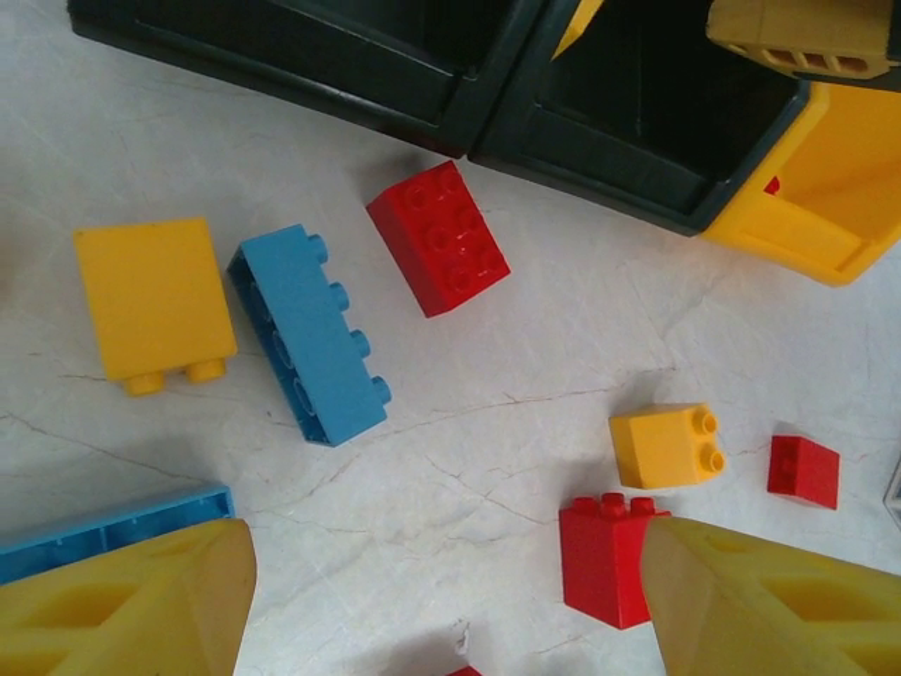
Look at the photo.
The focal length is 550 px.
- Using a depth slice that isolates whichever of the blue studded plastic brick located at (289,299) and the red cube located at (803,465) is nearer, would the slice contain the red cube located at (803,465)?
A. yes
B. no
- B
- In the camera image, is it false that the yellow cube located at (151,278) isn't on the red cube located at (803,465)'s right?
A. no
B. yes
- A
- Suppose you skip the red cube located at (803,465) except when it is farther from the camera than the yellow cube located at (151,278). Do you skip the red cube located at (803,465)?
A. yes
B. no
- B
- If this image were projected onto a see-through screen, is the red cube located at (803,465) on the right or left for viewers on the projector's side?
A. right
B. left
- A
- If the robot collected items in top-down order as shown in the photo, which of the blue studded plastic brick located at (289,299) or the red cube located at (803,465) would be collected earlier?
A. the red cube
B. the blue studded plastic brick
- B
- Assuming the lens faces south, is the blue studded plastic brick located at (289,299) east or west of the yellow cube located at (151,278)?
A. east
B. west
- B
